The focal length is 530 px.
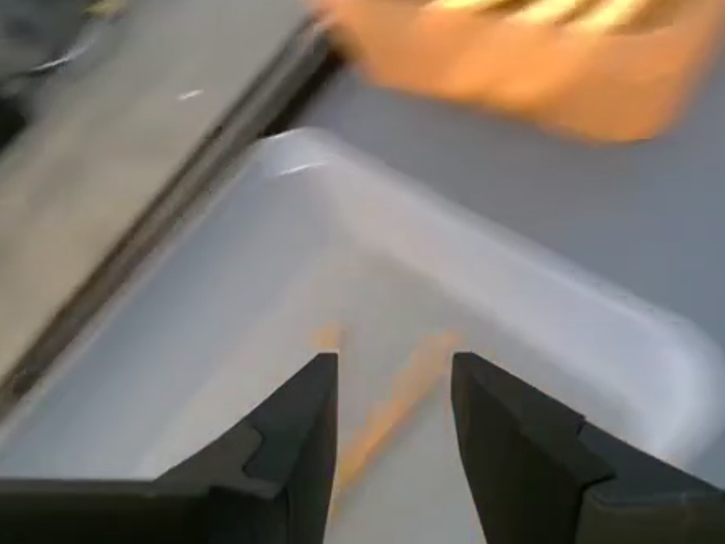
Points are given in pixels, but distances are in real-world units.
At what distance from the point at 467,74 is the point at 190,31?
87.19 inches

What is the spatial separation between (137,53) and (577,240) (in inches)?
95.66

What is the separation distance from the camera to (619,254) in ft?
0.727

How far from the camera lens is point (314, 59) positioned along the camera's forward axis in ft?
1.089

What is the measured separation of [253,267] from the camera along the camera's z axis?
253 millimetres

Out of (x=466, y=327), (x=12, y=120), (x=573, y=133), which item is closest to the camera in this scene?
(x=466, y=327)

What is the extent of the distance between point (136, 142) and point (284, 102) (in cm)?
182.1

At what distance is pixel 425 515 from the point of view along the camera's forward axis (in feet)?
0.661

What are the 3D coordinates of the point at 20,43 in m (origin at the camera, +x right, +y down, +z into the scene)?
(-1.659, -1.109, 2.502)

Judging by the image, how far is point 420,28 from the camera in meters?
0.244

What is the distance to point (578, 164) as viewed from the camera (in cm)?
24.8

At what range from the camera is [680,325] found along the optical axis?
0.201 m

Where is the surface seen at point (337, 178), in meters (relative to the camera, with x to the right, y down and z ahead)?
(-0.012, -0.042, 0.239)

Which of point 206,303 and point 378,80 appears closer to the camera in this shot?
point 206,303

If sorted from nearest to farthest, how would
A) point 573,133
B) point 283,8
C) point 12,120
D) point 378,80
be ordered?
point 573,133, point 378,80, point 283,8, point 12,120

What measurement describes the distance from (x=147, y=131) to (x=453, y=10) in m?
1.945

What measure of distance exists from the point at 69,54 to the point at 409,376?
9.312ft

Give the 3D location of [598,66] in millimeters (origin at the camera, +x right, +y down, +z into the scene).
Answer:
(89, -78, 204)

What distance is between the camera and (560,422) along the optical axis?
7.5cm

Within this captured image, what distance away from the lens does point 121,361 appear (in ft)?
0.738

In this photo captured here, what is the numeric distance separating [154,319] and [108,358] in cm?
2.5

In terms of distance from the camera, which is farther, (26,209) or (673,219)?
(26,209)

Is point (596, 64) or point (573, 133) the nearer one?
point (596, 64)
